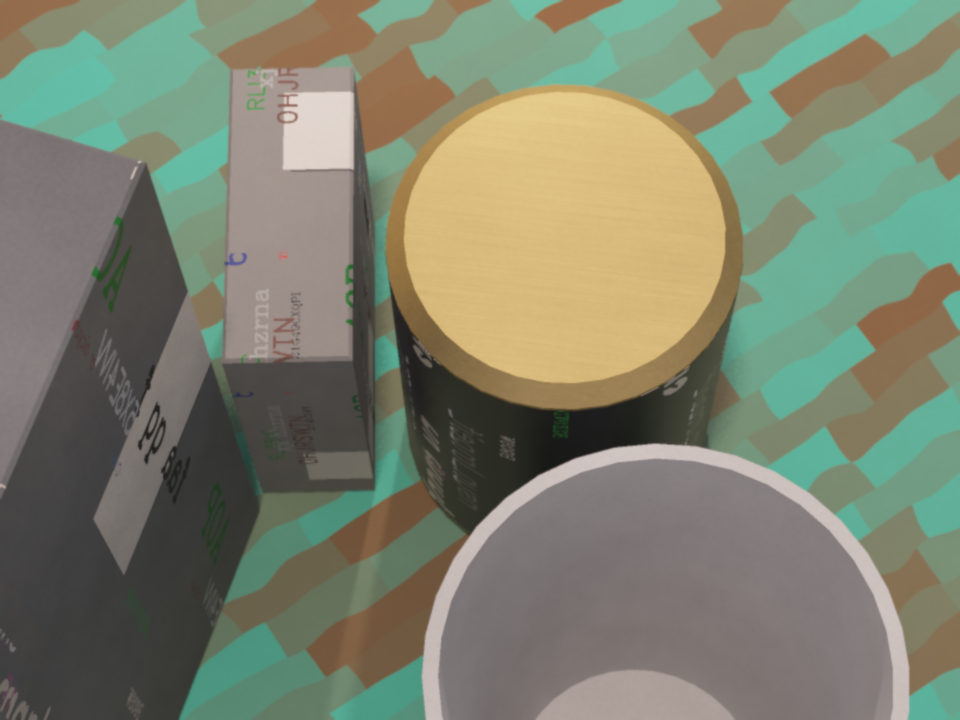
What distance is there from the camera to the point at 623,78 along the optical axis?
61.0 cm

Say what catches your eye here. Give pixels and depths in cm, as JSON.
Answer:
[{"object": "can", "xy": [557, 289], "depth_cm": 46.6}]

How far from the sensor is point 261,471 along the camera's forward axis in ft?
1.81

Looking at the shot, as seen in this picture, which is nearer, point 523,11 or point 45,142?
point 45,142

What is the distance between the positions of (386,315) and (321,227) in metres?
0.09

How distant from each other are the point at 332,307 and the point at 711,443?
4.85 inches

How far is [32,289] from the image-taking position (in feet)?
1.25

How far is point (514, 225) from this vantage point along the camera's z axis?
0.47m

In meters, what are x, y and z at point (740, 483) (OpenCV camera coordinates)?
(0.051, 0.024, 0.450)

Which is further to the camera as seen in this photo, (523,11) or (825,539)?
(523,11)

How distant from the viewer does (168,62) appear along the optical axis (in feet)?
2.01

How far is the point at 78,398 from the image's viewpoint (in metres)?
0.39

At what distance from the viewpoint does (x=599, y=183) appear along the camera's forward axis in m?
0.47

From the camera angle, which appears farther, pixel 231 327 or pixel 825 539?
pixel 231 327

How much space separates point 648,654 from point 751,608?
0.05 m

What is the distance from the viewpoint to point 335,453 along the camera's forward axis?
0.54 m

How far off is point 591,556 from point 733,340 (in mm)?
115

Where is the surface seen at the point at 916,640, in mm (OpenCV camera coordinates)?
(105, 67, 551)
